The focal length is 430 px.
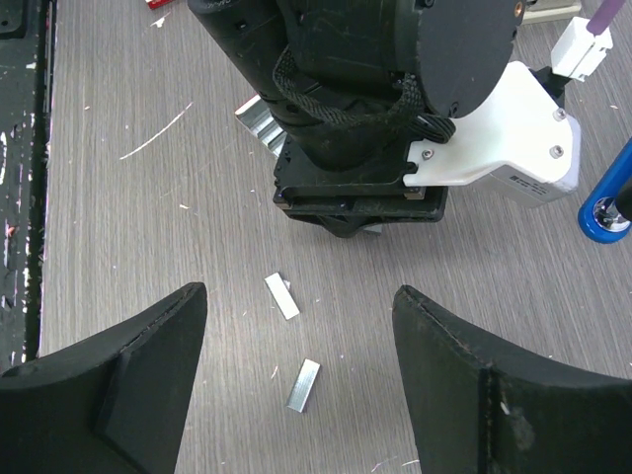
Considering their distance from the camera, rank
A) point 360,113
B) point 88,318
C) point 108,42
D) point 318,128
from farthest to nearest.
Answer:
point 108,42 → point 88,318 → point 318,128 → point 360,113

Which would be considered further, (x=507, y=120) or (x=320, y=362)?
(x=320, y=362)

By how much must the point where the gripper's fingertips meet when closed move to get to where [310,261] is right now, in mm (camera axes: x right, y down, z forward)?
(3, -1, 185)

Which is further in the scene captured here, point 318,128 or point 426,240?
point 426,240

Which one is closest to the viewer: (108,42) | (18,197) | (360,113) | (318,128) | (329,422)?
(360,113)

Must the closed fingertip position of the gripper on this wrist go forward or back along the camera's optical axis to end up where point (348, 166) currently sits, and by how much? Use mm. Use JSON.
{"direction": "forward", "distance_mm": 76}

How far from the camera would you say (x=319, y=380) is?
0.308m

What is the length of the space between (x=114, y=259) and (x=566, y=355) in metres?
0.351

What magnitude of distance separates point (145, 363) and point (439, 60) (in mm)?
105

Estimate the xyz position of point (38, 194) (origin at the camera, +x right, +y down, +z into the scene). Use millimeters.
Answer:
(-237, -37, 355)

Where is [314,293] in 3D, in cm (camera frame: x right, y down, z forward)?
(-0.1, 4.3, 32.6)

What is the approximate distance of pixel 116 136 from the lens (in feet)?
1.201

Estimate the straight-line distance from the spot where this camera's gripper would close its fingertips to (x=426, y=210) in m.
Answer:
0.103

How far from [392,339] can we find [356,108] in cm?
19.7

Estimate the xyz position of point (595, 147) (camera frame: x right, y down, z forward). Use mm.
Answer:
(236, -75, 364)

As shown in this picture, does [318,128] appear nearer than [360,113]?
No

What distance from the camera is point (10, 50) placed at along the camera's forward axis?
390 millimetres

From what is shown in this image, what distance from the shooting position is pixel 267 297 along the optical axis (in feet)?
1.069

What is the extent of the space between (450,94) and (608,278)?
28.7 cm

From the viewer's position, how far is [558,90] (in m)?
0.201

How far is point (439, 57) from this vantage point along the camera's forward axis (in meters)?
0.114

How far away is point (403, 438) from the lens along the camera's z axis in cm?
29.7

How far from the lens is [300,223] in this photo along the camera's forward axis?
34.3cm

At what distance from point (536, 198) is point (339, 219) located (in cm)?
12.7

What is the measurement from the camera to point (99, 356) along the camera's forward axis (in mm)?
82

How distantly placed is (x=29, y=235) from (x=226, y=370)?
0.198m

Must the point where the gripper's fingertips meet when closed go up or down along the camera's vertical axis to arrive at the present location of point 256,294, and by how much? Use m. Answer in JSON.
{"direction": "down", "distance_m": 0.024}
